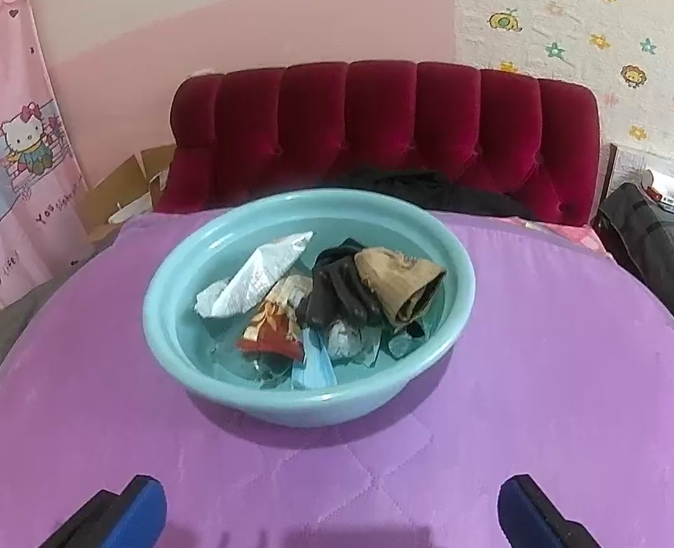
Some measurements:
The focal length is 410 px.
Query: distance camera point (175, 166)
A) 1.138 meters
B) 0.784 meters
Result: A
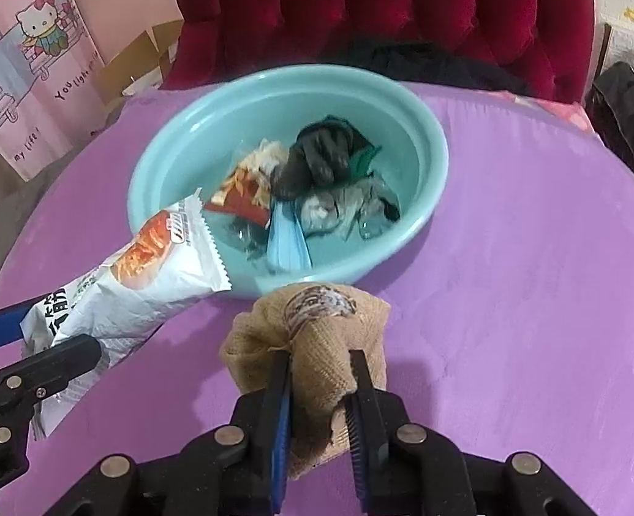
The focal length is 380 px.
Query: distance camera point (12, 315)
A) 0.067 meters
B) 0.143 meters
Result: B
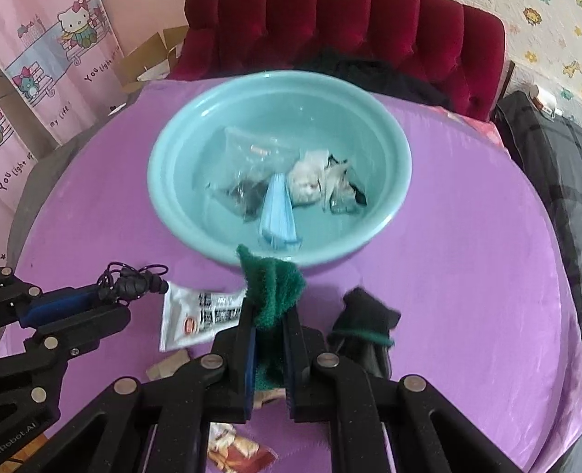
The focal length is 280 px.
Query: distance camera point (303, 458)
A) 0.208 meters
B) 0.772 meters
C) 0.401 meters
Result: A
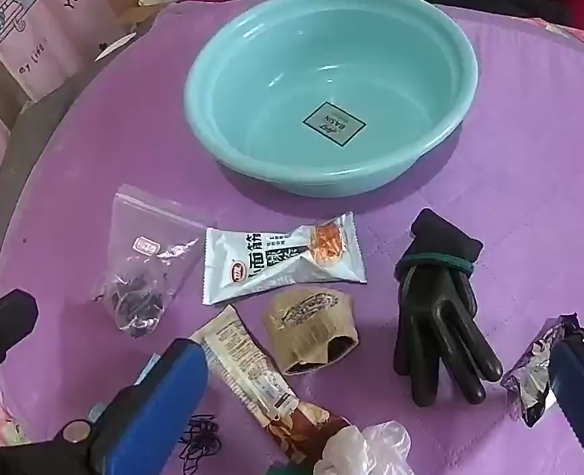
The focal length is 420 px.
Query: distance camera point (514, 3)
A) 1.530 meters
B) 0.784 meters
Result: B
